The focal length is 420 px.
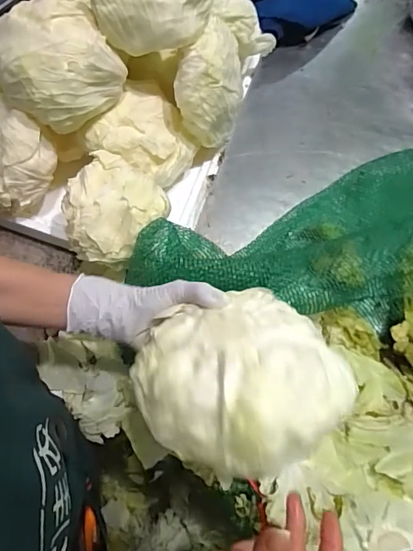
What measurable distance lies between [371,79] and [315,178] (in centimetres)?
25.8

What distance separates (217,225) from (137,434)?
32.0 centimetres

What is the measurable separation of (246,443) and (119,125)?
0.43 meters

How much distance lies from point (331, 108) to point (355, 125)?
1.99 inches

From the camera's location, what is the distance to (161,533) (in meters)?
0.93

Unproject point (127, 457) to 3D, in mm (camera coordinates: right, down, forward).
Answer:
(-213, 429, 1049)

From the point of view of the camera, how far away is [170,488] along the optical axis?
0.97 m

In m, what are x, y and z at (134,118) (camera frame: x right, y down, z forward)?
(-0.109, -0.225, 0.567)

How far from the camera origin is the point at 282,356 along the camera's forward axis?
13.01 inches

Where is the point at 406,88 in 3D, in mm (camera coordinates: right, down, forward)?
(342, -349, 829)

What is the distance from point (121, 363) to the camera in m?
0.54

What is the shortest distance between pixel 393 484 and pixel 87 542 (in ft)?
1.20

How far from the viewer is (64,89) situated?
479 millimetres

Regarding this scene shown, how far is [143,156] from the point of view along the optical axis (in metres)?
0.58

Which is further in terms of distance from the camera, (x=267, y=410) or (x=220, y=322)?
(x=220, y=322)

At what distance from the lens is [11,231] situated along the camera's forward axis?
60.4 cm

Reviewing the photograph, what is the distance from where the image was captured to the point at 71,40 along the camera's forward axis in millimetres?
470

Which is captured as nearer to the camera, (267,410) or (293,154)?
(267,410)

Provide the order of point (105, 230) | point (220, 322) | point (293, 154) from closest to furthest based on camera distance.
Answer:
point (220, 322), point (105, 230), point (293, 154)

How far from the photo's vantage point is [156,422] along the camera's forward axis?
13.10 inches

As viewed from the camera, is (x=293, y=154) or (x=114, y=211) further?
(x=293, y=154)

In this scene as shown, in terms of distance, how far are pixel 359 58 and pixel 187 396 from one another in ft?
2.60

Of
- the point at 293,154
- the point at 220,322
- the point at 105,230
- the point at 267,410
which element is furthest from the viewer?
the point at 293,154
